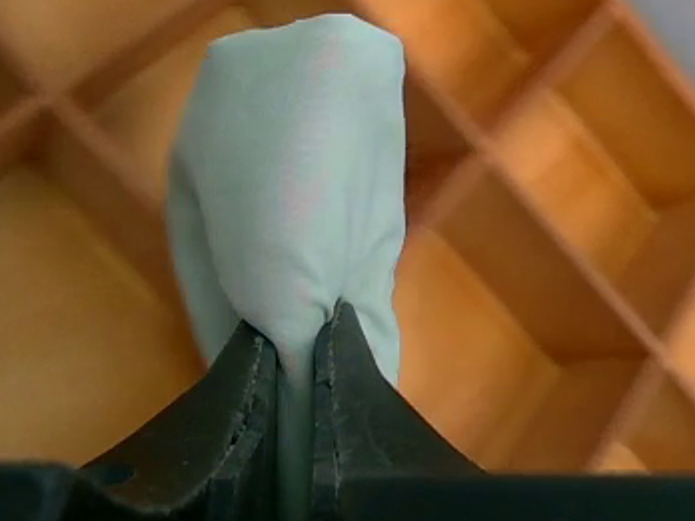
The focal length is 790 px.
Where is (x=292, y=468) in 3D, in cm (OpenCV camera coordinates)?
(-0.7, 2.7, 10.6)

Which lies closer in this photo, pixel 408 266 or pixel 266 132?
pixel 266 132

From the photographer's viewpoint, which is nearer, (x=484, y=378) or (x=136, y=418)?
(x=136, y=418)

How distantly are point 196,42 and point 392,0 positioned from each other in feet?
0.253

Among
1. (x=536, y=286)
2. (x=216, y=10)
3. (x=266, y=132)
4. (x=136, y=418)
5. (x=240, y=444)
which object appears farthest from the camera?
(x=536, y=286)

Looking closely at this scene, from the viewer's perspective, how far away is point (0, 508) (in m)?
0.033

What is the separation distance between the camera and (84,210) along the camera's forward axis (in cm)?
20.5

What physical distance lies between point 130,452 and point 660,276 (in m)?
0.235

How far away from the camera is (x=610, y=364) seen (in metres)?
0.255

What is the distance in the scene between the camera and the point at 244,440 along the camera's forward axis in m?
0.085

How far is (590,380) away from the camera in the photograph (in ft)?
0.844

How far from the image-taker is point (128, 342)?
0.689ft

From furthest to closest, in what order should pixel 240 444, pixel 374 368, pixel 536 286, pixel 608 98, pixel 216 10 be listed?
pixel 608 98 → pixel 536 286 → pixel 216 10 → pixel 374 368 → pixel 240 444

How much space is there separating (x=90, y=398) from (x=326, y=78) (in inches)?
4.53

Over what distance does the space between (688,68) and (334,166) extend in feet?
0.673

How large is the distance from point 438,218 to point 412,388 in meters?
0.063

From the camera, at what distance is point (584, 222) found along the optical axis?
297 mm

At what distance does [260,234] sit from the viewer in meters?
0.125

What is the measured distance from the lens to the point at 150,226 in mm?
187

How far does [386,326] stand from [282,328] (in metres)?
0.026

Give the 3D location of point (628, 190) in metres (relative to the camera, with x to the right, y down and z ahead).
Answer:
(0.110, -0.028, 0.311)

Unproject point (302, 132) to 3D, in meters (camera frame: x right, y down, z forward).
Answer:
(-0.007, -0.021, 0.130)

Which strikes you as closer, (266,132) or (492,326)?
(266,132)
